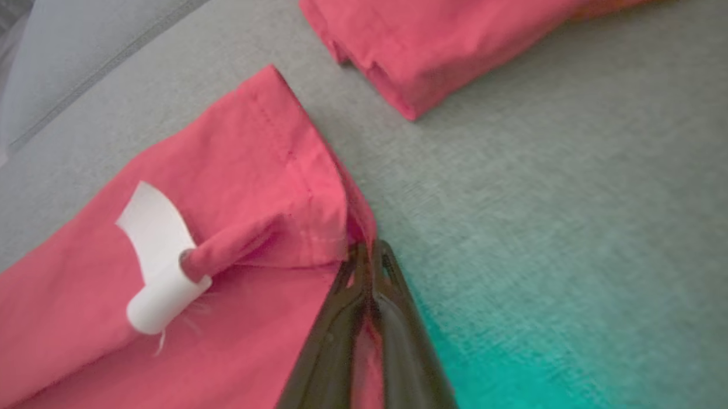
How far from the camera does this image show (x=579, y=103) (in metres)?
0.103

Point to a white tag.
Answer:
[157, 250]

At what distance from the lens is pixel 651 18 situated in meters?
0.117

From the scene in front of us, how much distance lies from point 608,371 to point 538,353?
0.017 meters

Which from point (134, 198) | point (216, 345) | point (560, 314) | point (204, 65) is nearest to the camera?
point (560, 314)

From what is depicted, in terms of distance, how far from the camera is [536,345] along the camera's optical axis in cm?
7.8

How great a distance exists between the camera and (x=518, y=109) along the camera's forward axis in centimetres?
10.8

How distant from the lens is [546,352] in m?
0.077

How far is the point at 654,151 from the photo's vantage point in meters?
0.090

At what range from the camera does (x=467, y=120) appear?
0.369 feet

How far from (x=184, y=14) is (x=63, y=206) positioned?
1.044 ft

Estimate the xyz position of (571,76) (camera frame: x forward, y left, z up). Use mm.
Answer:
(110, -78, 48)

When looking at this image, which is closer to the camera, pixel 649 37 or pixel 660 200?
pixel 660 200

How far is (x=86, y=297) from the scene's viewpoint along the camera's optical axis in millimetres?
115

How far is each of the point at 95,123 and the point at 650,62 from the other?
0.999 feet

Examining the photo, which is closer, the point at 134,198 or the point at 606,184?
the point at 606,184

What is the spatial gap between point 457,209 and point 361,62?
0.071m

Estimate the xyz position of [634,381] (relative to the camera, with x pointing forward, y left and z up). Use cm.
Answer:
(6.8, -7.1, -4.6)
